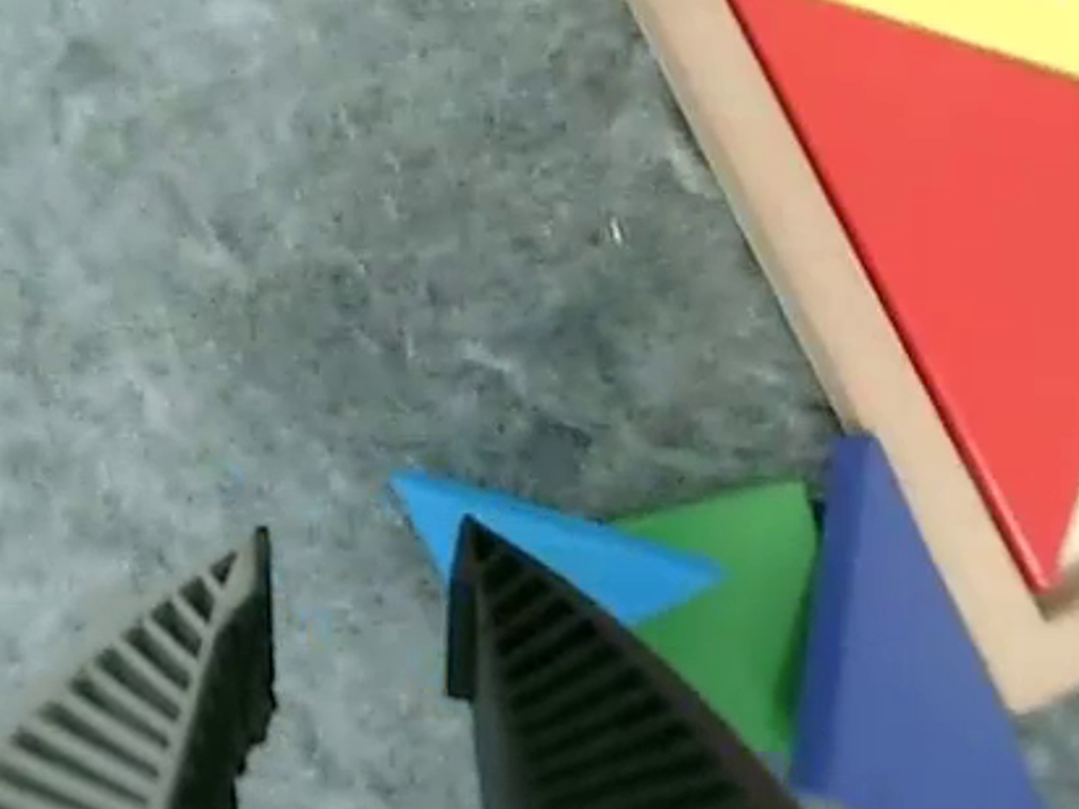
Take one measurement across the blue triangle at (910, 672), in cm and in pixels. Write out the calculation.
Actual span ≈ 2.6 cm
Endpoints: (796, 727), (974, 643)
Apparent span = √((974 - 796)² + (727 - 643)²) = 197 px
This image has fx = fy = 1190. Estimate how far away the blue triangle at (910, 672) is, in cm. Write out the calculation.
Depth = focal length × actual span / apparent span = 1190 × 2.6 / 197 = 15.7 cm
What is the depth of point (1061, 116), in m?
0.152
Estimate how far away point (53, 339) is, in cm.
16.6
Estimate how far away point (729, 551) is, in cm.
15.4
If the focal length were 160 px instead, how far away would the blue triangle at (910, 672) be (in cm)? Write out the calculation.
Depth = focal length × actual span / apparent span = 160 × 2.6 / 197 = 2.1 cm
